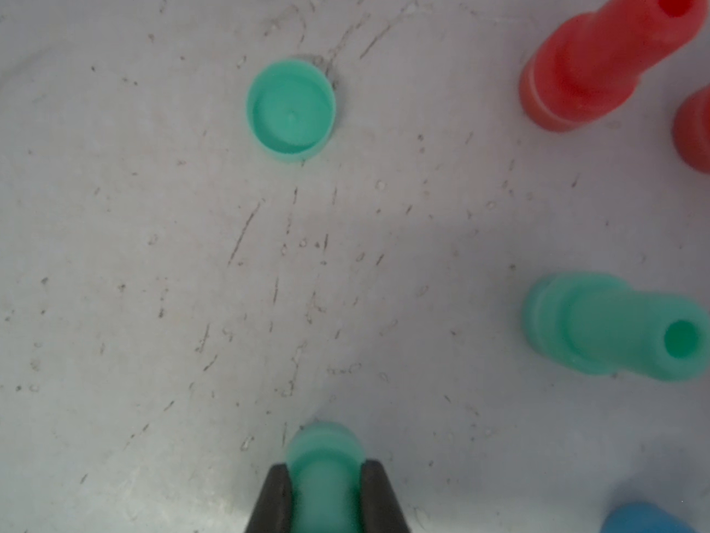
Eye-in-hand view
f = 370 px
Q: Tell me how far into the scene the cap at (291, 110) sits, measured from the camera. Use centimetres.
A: 11.2 cm
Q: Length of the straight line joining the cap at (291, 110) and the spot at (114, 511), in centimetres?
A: 12.9 cm
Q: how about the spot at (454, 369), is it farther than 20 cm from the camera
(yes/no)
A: no
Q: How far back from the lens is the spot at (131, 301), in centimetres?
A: 10.9 cm
